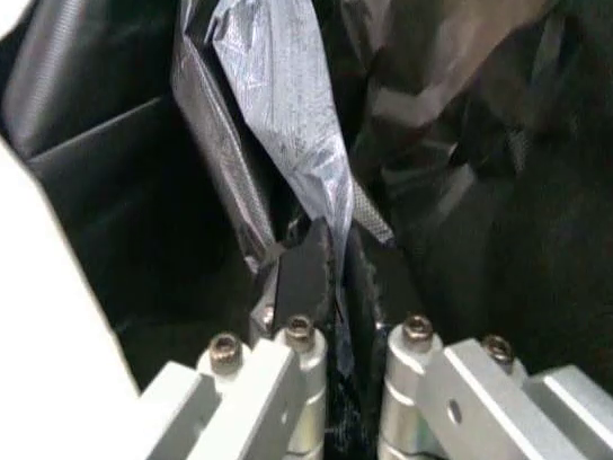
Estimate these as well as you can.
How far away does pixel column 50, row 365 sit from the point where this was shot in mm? 175 mm
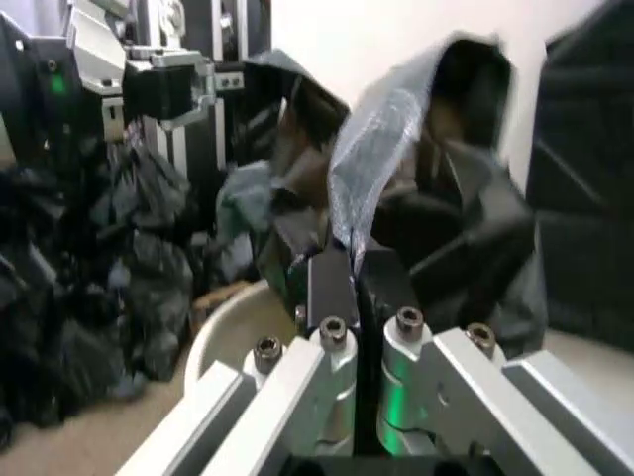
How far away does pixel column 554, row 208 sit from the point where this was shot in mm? 391 mm
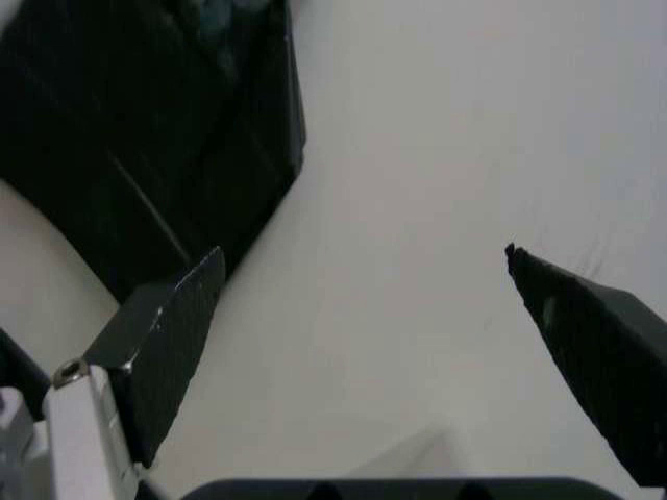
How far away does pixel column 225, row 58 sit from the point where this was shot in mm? 401 mm
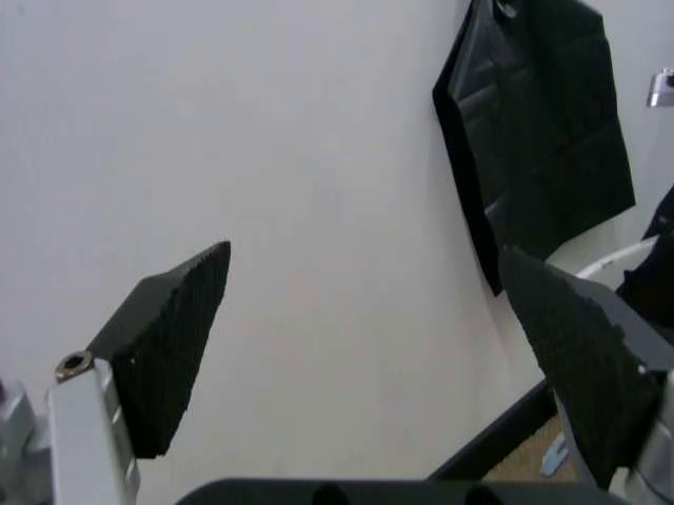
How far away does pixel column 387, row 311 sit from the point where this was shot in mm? 505 mm
